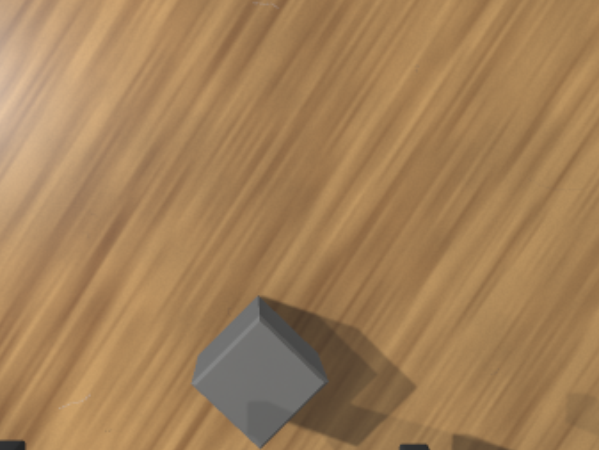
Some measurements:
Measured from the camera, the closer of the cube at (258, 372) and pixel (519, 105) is the cube at (258, 372).
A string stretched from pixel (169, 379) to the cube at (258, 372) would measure 5 centimetres.
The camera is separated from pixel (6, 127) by 21 centimetres.
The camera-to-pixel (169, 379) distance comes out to 23 centimetres.
